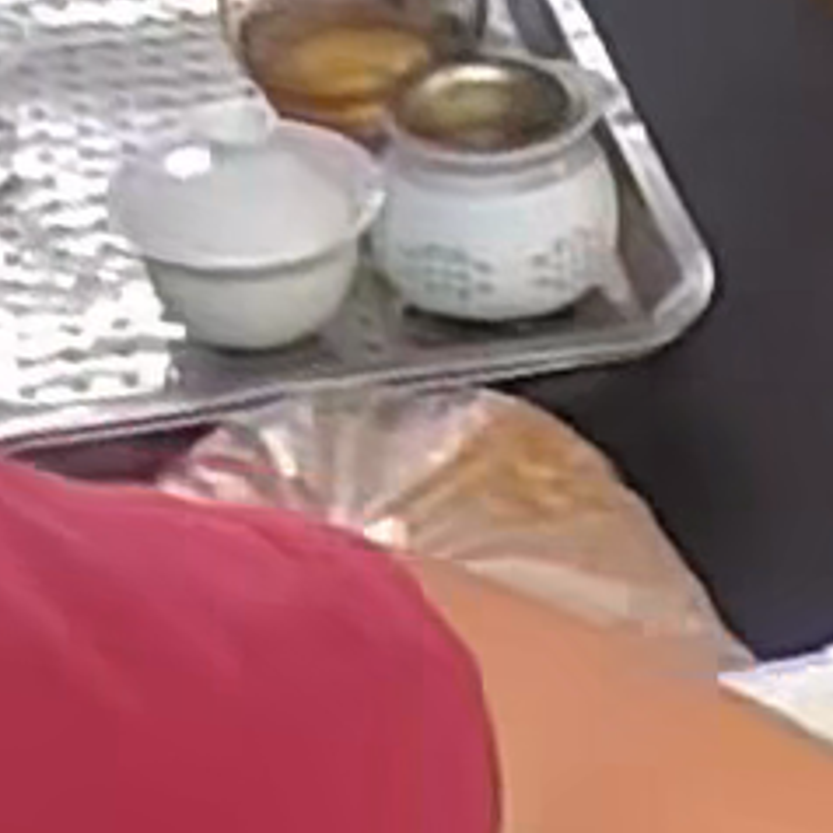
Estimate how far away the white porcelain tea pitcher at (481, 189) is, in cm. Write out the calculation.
Opposite edges: (496, 51), (496, 326)
Physical size ≈ 8.7 cm
Size in the image = 326 - 51 = 275 px
Focal length ≈ 2430 px
Distance from the camera = focal length * physical size / size in the image = 2430 * 8.7 / 275 = 76.9 cm
